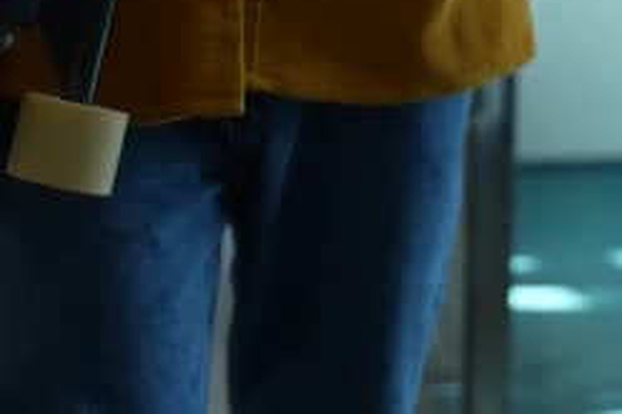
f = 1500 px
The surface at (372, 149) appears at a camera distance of 40 in.
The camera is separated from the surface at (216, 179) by 40 in.
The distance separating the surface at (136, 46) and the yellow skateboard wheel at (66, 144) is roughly 4 in.
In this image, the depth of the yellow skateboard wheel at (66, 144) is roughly 35 in.
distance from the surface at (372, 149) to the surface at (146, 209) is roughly 6 in
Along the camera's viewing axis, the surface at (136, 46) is 38 in out.
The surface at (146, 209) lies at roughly 39 in from the camera.
